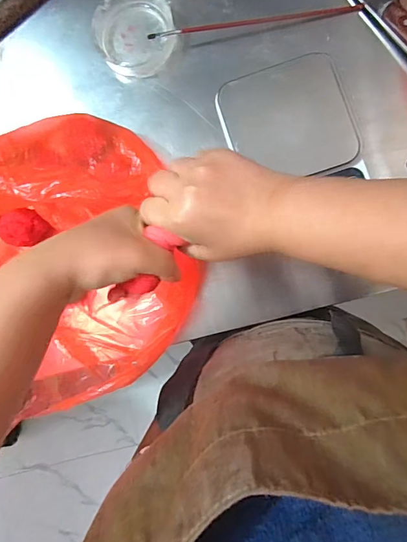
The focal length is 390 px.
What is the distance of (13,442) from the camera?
1.430 m

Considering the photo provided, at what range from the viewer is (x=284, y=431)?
184mm

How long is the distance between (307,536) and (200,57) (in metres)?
0.498

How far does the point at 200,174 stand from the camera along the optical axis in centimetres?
27.6

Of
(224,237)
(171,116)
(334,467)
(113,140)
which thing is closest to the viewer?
(334,467)

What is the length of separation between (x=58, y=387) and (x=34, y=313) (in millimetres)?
272

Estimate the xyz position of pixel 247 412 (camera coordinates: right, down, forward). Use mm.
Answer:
(22, 68, 200)

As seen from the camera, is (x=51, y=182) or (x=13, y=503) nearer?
(x=51, y=182)

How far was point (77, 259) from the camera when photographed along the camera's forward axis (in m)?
0.269

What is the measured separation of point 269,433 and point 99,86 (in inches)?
19.72

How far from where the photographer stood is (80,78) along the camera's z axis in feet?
1.701

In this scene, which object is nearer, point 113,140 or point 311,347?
point 311,347

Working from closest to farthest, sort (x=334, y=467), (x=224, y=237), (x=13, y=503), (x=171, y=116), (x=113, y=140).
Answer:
(x=334, y=467), (x=224, y=237), (x=113, y=140), (x=171, y=116), (x=13, y=503)

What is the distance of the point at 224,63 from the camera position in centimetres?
47.6

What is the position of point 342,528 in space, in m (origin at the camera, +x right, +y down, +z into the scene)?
(0.056, 0.102, 0.168)

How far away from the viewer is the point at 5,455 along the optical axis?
4.693 ft

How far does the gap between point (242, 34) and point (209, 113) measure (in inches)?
4.25

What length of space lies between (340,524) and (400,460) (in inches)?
1.41

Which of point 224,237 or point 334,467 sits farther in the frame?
point 224,237

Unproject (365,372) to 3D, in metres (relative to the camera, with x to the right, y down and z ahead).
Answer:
(0.090, 0.055, 0.221)

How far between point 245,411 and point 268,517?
0.043 meters

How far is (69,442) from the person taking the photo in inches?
58.99

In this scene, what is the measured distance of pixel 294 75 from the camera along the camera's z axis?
42.6cm
